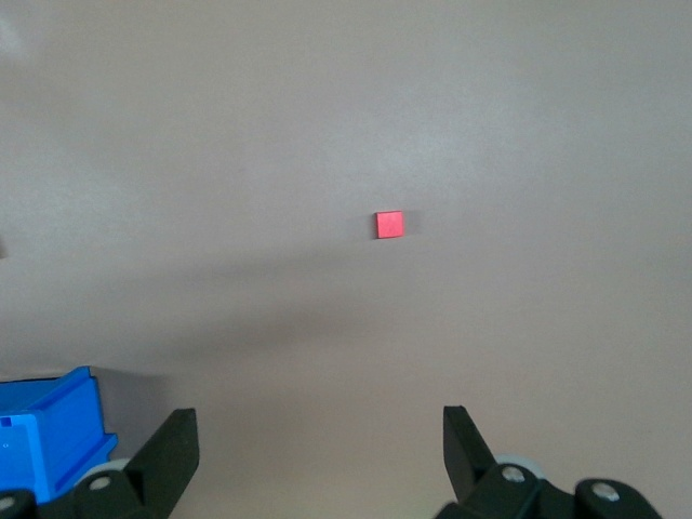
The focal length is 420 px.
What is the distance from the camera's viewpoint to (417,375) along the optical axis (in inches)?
25.67

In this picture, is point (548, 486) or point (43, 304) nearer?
point (548, 486)

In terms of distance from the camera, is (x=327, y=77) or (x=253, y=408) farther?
(x=253, y=408)

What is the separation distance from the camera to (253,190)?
61.4 cm

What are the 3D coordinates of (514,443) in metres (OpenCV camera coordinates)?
(0.265, 0.293, 0.666)

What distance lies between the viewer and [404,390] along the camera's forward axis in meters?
0.66

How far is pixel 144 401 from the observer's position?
666 millimetres

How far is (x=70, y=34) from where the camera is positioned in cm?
58.6

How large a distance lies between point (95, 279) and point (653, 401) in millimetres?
890

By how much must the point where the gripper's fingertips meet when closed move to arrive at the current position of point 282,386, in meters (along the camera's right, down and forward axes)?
(-0.093, 0.138, 0.494)

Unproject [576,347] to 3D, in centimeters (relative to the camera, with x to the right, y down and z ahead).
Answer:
(35.2, 13.3, 64.1)

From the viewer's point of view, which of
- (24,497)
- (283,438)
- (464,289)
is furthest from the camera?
(283,438)

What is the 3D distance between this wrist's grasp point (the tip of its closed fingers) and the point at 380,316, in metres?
0.48

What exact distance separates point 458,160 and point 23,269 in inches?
26.74

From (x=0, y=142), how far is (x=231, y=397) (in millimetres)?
512

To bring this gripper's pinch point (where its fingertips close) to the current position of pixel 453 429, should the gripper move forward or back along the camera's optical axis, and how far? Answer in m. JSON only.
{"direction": "back", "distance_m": 0.030}

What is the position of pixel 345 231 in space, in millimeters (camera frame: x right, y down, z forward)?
(-5, -43, 621)

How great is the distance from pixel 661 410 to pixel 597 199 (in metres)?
0.35

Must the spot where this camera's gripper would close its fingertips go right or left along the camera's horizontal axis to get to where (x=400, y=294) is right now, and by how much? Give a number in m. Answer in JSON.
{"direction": "right", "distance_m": 0.089}

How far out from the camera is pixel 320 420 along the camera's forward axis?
2.183 ft

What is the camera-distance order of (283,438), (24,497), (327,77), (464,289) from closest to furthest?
(24,497), (327,77), (464,289), (283,438)

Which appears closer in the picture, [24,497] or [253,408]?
[24,497]

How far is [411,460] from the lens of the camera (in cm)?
67.3

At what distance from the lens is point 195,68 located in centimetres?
59.0

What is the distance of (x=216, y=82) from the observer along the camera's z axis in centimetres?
59.2

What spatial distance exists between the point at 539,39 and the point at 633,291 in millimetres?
394

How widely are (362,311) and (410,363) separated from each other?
4.38 inches
